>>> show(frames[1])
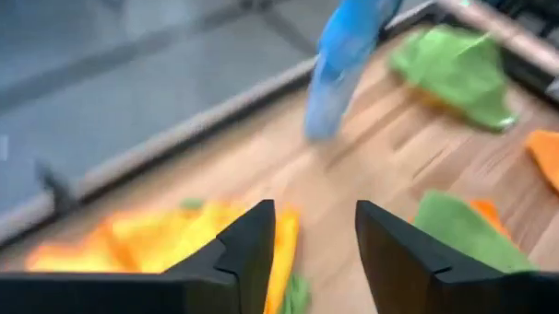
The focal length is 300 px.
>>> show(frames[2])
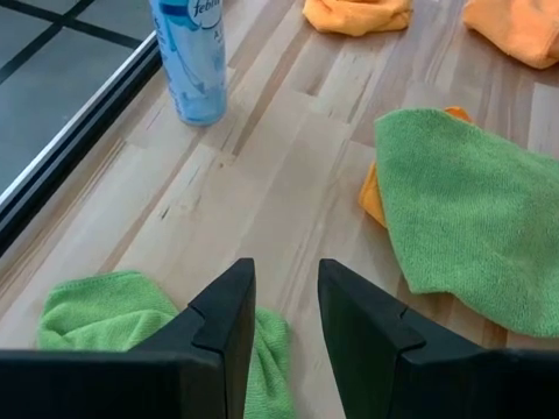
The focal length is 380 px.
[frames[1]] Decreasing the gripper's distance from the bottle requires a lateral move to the right.
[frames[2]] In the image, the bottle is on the left.
